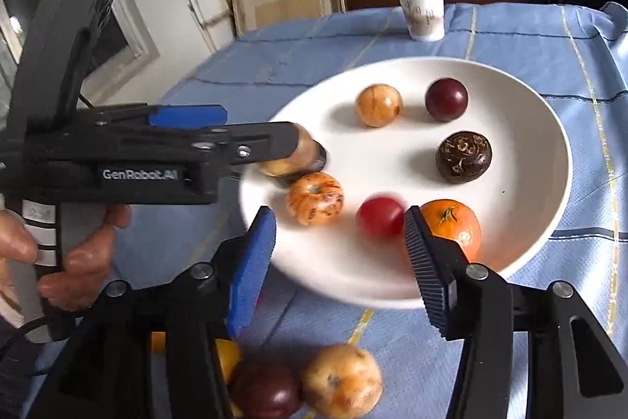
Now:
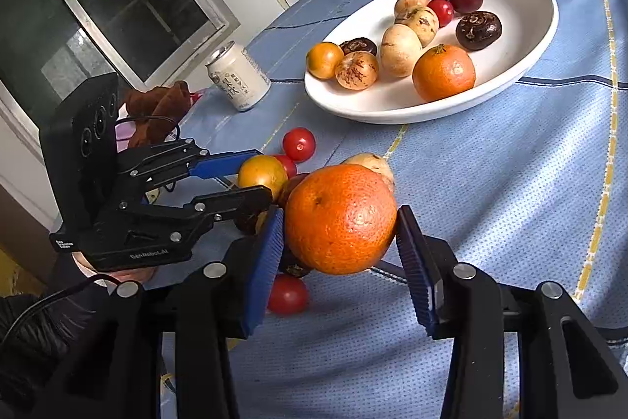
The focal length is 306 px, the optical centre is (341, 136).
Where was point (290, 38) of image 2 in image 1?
[214, 98]
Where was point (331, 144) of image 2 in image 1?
[279, 295]
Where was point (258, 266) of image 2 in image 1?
on the gripper
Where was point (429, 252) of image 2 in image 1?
on the gripper
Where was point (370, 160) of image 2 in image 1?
[355, 363]
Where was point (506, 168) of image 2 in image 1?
hidden
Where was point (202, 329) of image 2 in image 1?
on the gripper
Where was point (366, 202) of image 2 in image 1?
out of view
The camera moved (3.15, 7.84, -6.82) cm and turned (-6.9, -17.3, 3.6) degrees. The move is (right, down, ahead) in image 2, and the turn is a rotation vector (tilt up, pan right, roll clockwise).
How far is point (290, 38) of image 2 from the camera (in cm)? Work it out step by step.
In image 1: (214, 98)
Lens distortion: too large to triangulate
Depth ≈ 55.6 cm
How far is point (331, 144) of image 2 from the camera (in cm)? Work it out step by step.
In image 1: (279, 295)
Lens distortion: too large to triangulate
Depth ≈ 26.9 cm
